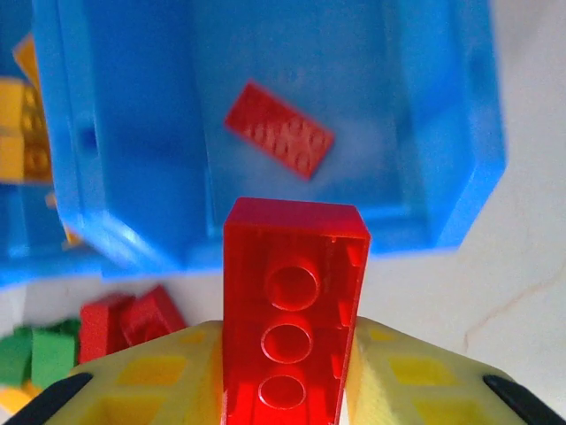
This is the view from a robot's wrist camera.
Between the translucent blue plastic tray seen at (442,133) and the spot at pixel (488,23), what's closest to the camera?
Between the translucent blue plastic tray seen at (442,133) and the spot at pixel (488,23), the one closer to the camera is the spot at pixel (488,23).
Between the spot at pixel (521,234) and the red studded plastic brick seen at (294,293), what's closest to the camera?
Between the spot at pixel (521,234) and the red studded plastic brick seen at (294,293), the one closer to the camera is the red studded plastic brick seen at (294,293).
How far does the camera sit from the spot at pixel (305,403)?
The spot at pixel (305,403) lies at roughly 8.9 cm from the camera.
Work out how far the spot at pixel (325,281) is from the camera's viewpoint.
The spot at pixel (325,281) appears at a camera distance of 7.7 cm.
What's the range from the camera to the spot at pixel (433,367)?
From where the picture was taken, the spot at pixel (433,367) is about 7.0 cm away.
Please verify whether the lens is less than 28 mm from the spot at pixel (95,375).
No.
